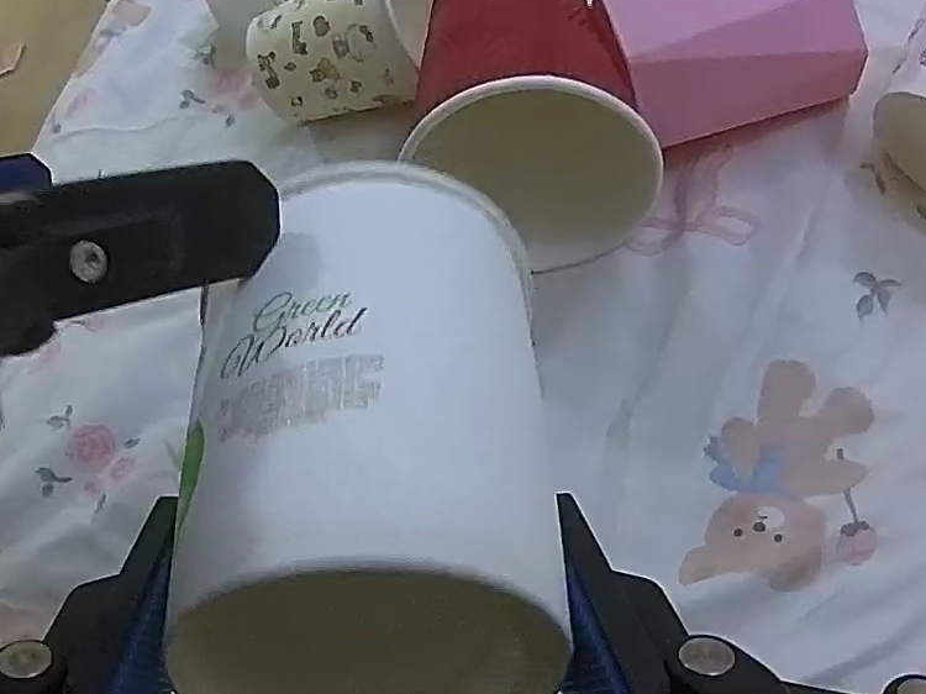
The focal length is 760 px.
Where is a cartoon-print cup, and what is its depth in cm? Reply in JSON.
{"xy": [336, 52], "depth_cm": 28.5}
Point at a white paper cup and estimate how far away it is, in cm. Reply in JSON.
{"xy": [371, 576], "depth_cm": 8.1}
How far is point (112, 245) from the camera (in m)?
0.096
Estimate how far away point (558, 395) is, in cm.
24.3
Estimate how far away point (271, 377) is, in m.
0.099
